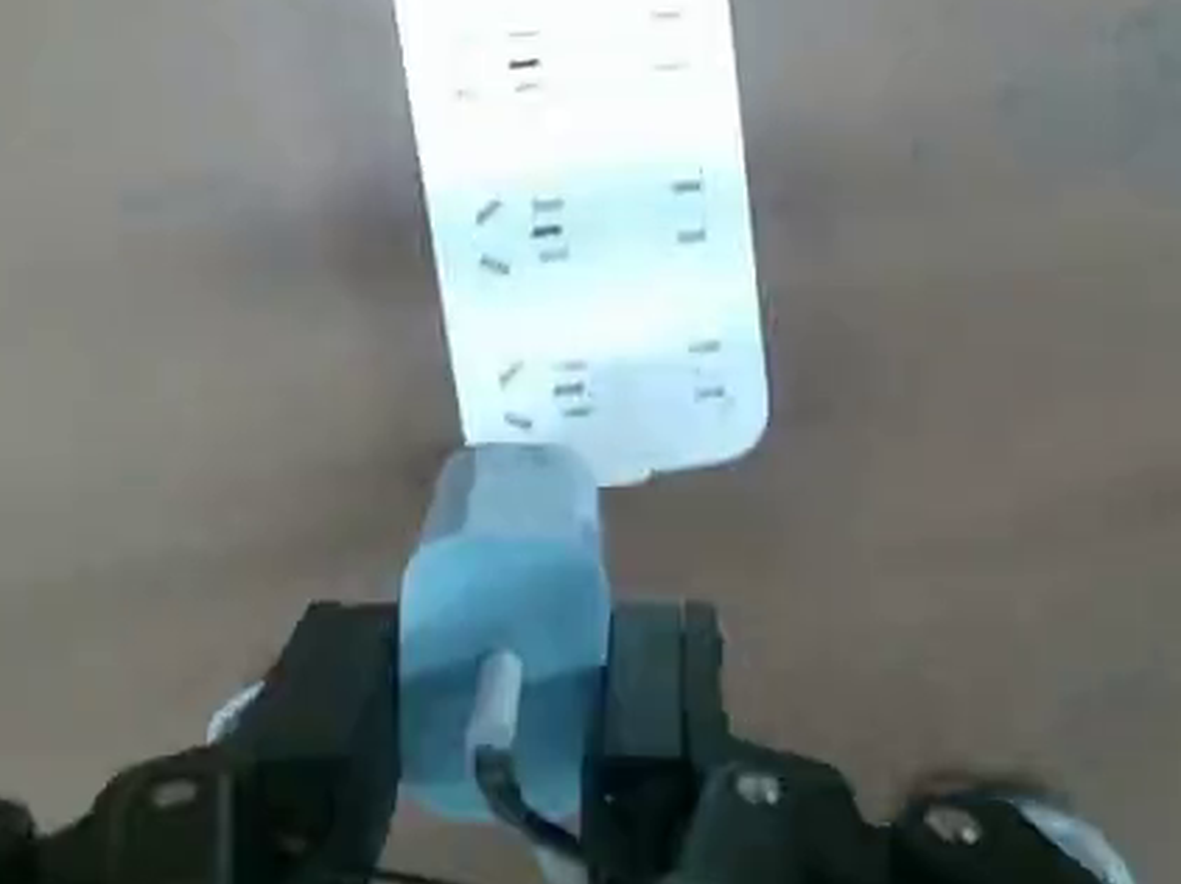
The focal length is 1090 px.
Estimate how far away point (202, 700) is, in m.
0.317
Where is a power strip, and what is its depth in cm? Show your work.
Position in the image: (549, 60)
Edges: (403, 71), (731, 34)
Apparent span = √((731 - 403)² + (71 - 34)²) = 330 px
Actual span ≈ 8.1 cm
Depth = focal length × actual span / apparent span = 1090 × 8.1 / 330 = 26.8 cm
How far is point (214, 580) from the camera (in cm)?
31.0
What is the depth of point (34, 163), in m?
0.284
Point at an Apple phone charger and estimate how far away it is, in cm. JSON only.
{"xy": [496, 622], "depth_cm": 13.2}
